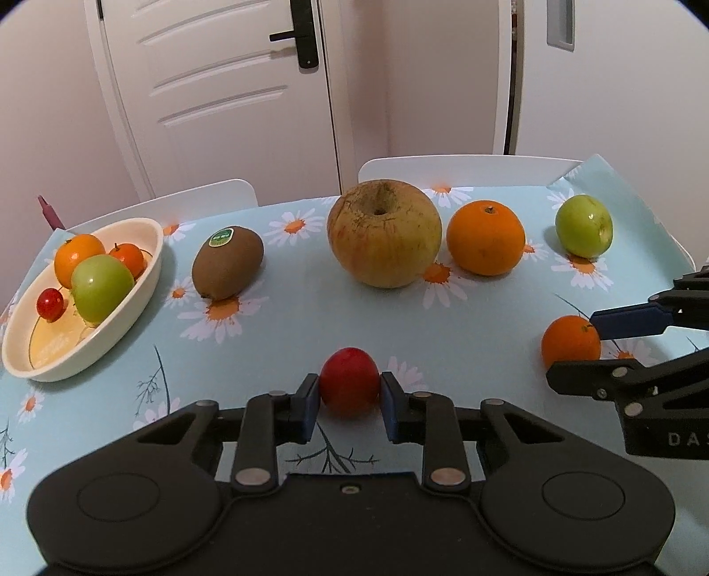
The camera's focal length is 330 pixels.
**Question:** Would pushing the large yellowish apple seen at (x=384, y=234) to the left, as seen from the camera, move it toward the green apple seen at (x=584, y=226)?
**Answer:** no

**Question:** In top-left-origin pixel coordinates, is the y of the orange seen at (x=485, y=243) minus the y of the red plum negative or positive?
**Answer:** negative

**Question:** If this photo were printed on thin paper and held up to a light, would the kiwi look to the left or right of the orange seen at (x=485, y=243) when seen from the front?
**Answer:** left

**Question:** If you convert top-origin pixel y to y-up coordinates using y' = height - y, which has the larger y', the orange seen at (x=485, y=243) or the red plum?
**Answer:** the orange

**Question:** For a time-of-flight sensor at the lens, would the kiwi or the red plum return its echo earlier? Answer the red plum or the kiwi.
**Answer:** the red plum

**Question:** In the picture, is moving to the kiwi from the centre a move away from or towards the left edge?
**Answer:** towards

